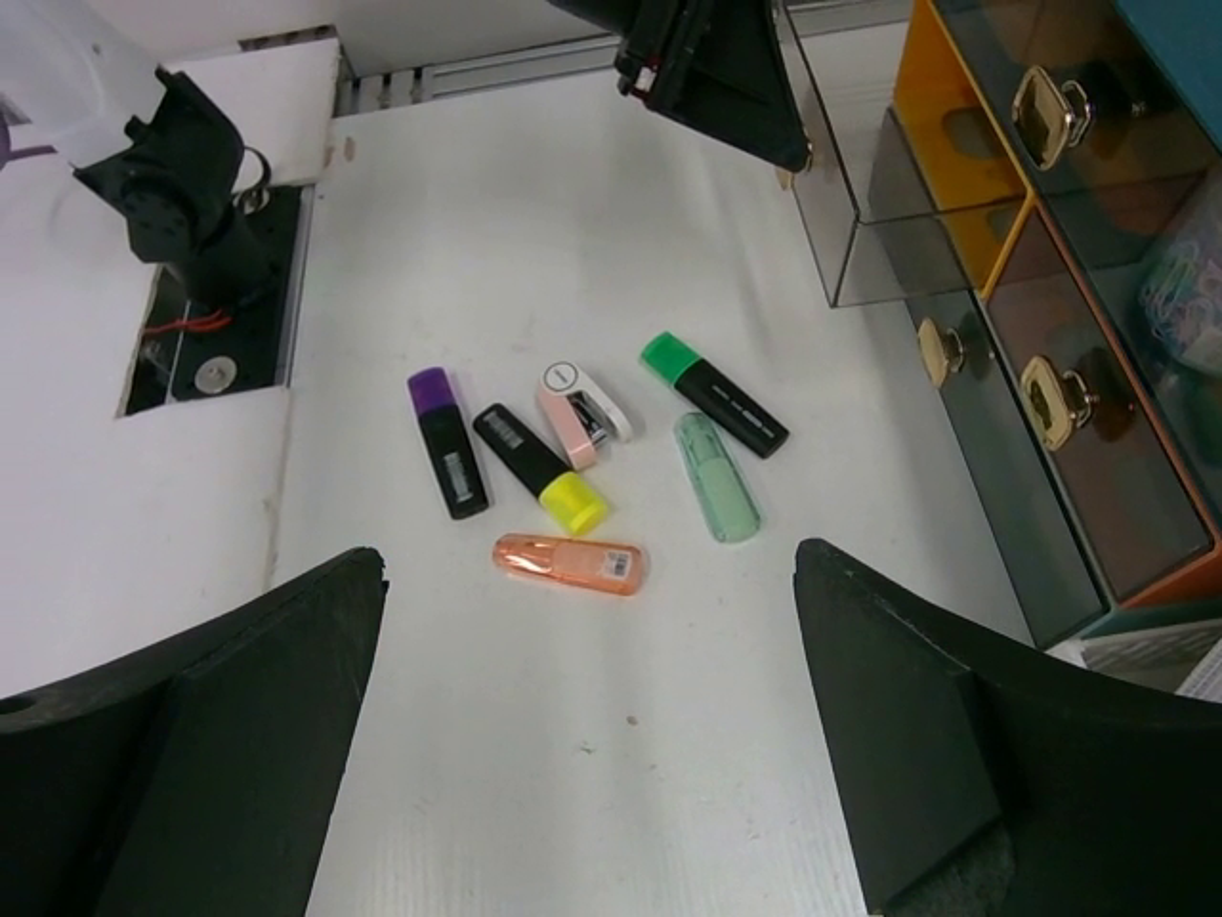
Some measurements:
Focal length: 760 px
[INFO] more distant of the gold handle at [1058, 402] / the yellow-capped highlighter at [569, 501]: The yellow-capped highlighter
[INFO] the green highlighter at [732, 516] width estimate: 2.6 centimetres
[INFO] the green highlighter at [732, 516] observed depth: 41.6 centimetres
